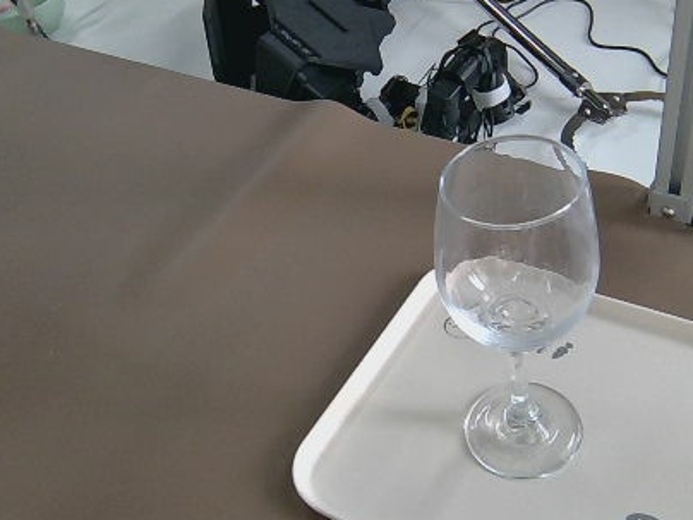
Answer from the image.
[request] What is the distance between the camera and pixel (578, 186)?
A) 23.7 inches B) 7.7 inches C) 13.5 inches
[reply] C
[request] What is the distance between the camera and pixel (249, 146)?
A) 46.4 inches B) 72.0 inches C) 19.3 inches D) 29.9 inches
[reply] D
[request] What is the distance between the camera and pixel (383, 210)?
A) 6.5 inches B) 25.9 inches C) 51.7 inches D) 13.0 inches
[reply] B
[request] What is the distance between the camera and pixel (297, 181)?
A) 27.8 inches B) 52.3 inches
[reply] A
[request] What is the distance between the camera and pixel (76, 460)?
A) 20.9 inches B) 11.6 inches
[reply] A
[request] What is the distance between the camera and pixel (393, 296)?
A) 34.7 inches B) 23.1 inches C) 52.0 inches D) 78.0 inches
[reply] B
